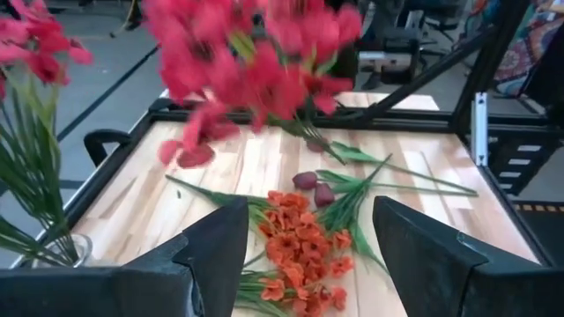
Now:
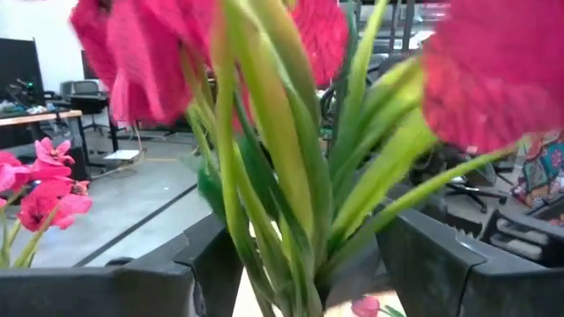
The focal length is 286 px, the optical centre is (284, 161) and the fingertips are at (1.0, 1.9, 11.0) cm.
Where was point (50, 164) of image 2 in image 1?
[39, 21]
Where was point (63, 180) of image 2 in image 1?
[59, 36]
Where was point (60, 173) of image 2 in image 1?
[53, 29]
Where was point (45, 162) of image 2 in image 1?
[33, 19]
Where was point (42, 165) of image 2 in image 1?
[33, 23]
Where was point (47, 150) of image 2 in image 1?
[25, 8]
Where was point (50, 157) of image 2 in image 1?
[35, 15]
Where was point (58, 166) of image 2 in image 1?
[49, 23]
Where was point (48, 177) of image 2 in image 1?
[44, 34]
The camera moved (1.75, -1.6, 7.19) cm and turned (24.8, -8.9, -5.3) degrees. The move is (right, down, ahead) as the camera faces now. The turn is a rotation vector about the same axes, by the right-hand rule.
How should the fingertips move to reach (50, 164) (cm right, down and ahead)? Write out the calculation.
Same point in image 1: (39, 21)
Lens distortion: small
Without the rotation = (39, 21) rotated by (-24.8, 8.9, 5.3) degrees = (134, 146)
Disparity in x = 134 − 50 = 84 px
Pixels from centre = 134 − 284 = -150 px
Depth = (focal length × move right − pixels from centre × move ahead) / disparity = (286 × 1.75 − (-150) × 7.19) / 84 = (500.5 − (-1078.5)) / 84 = 1579 / 84 = 18.8 cm
Right of the camera ≈ -15.6 cm
Down from the camera ≈ 0.2 cm
From the fingertips = (right, down, depth) − fingertips = (-15.6, 0.2, 18.8) − (1.0, 1.9, 11.0) = (-16.6, -1.7, 7.8) cm
Would the fingertips close on that exact spot? no
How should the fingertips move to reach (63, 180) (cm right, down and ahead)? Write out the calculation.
Same point in image 1: (59, 36)
Lens distortion: small
Without the rotation = (59, 36) rotated by (-24.8, 8.9, 5.3) degrees = (144, 157)
Disparity in x = 144 − 63 = 81 px
Pixels from centre = 144 − 284 = -140 px
Depth = (focal length × move right − pixels from centre × move ahead) / disparity = (286 × 1.75 − (-140) × 7.19) / 81 = (500.5 − (-1006.6)) / 81 = 1507.1 / 81 = 18.6 cm
Right of the camera ≈ -14.6 cm
Down from the camera ≈ 1.3 cm
From the fingertips = (right, down, depth) − fingertips = (-14.6, 1.3, 18.6) − (1.0, 1.9, 11.0) = (-15.6, -0.6, 7.6) cm
Would the fingertips close on that exact spot? no
